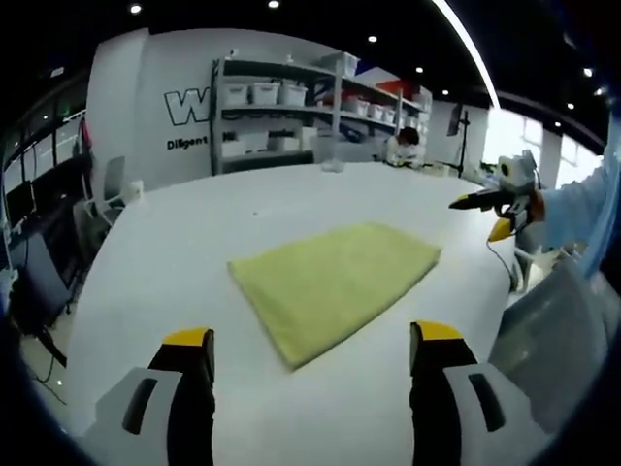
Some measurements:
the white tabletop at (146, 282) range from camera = 26.9 centimetres
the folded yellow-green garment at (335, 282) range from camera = 31.8 centimetres
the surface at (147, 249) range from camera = 35.6 centimetres
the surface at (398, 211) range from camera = 61.1 centimetres
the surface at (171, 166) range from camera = 199.3 centimetres
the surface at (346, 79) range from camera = 220.7 centimetres
